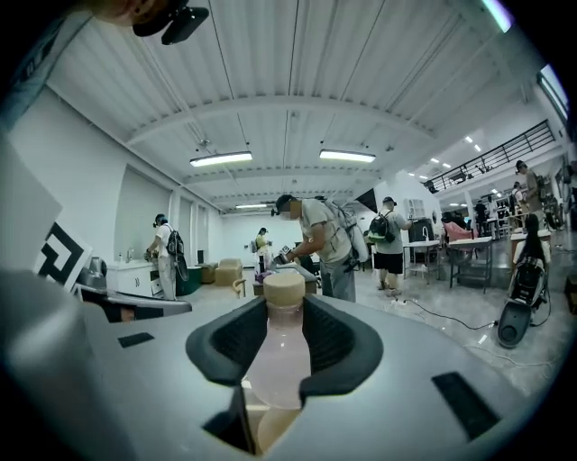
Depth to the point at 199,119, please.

133.0cm

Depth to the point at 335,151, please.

220.8cm

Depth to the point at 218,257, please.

494.6cm

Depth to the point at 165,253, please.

159.1cm

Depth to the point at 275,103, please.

133.8cm

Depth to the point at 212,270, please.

340.2cm

